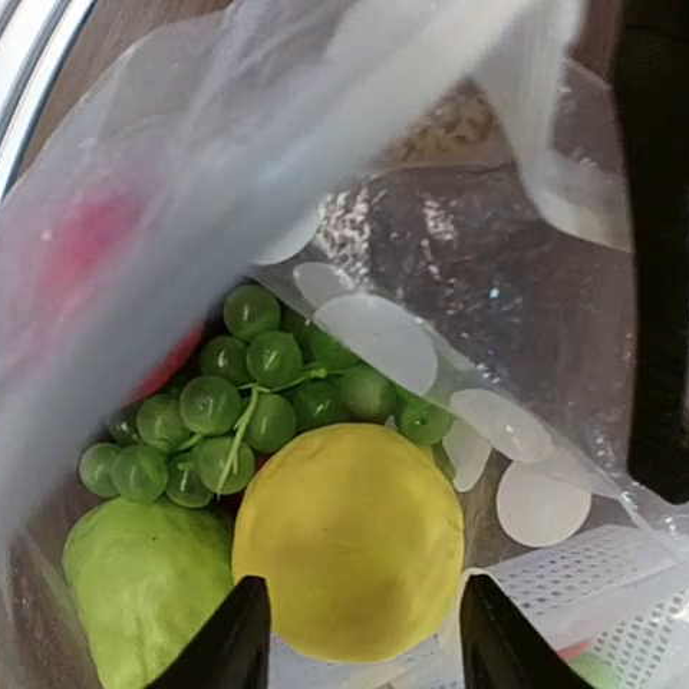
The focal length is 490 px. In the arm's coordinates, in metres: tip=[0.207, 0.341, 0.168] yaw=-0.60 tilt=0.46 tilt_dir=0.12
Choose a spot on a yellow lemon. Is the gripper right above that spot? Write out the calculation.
Yellow lemon: pixel (348, 540)
Going straight down, the gripper lands at: (340, 564)
Gap right in the image: about 0.003 m
Gap up in the image: about 0.004 m
Image right, in the arm's axes = (cos(yaw), sin(yaw)) = (cos(-0.60), sin(-0.60)) = (0.825, -0.565)
Image up, in the arm's axes = (-sin(yaw), cos(yaw)) = (0.565, 0.825)
Move = gap right * image right + gap up * image up = 0.003 * (0.825, -0.565) + 0.004 * (0.565, 0.825) = (0.005, 0.002) m
Goal = tip + move = (0.207, 0.341) + (0.005, 0.002) = (0.212, 0.343) m
Length of the move = sqrt(0.005^2 + 0.002^2) = 0.005 m
Lined up (within 0.02 m)? 0.005 < 0.02, so yes
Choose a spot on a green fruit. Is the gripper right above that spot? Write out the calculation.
Green fruit: pixel (148, 582)
Going straight down, the gripper lands at: (340, 564)
Gap right in the image: about -0.051 m
Gap up in the image: about -0.020 m
Image right, in the arm's axes = (cos(yaw), sin(yaw)) = (cos(-0.60), sin(-0.60)) = (0.825, -0.565)
Image up, in the arm's axes = (-sin(yaw), cos(yaw)) = (0.565, 0.825)
Move = gap right * image right + gap up * image up = -0.051 * (0.825, -0.565) + (-0.020) * (0.565, 0.825) = (-0.053, 0.012) m
Goal = tip + move = (0.207, 0.341) + (-0.053, 0.012) = (0.154, 0.353) m
Length of the move = sqrt((-0.053)^2 + 0.012^2) = 0.054 m
Lined up (within 0.02 m)? 0.054 >= 0.02, so no
